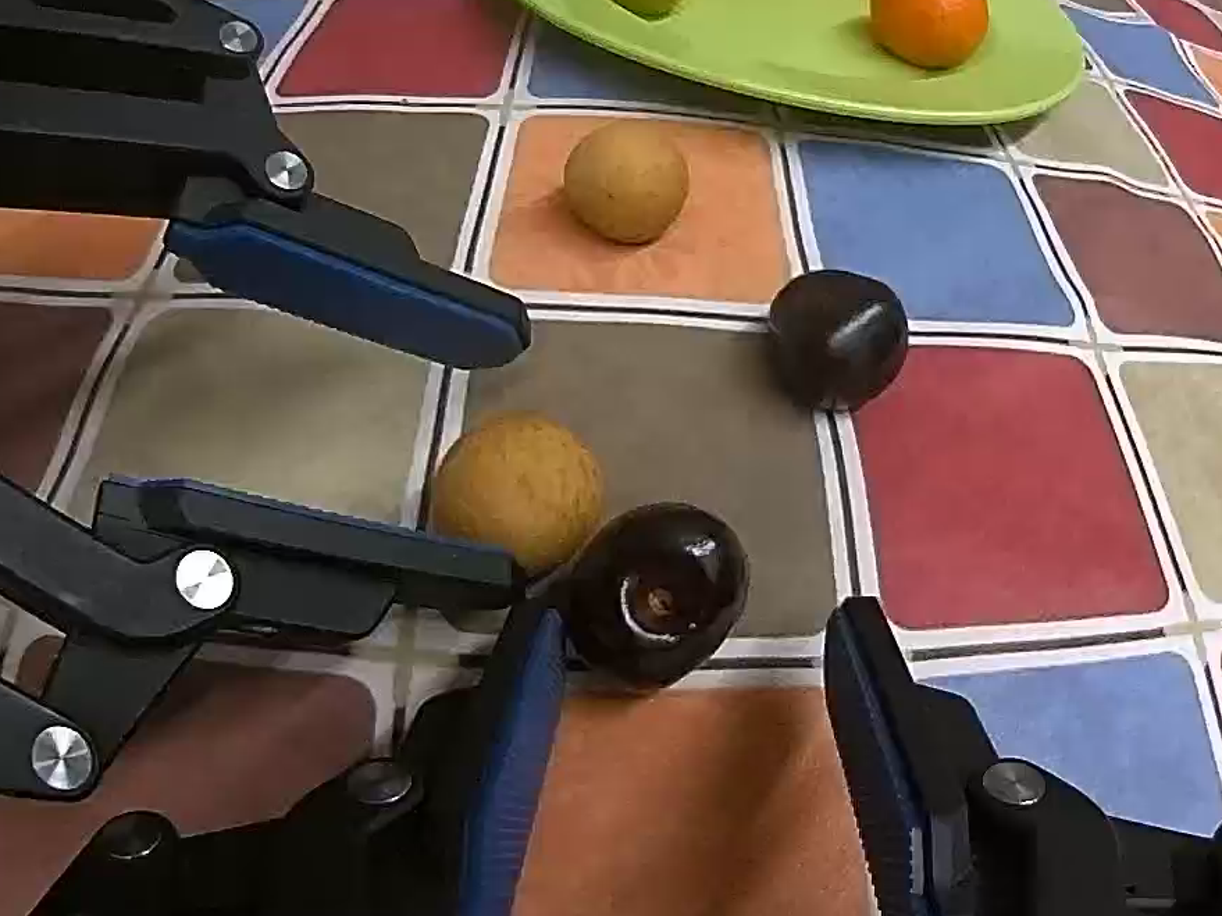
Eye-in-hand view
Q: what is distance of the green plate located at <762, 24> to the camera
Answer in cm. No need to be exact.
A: That's 27 cm.
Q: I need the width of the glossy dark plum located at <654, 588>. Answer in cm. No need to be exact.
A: Somewhere near 3 cm.
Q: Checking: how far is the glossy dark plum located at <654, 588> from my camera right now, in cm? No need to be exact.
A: The camera is 12 cm from the glossy dark plum located at <654, 588>.
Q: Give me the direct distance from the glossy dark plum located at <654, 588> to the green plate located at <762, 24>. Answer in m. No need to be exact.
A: approx 0.21 m
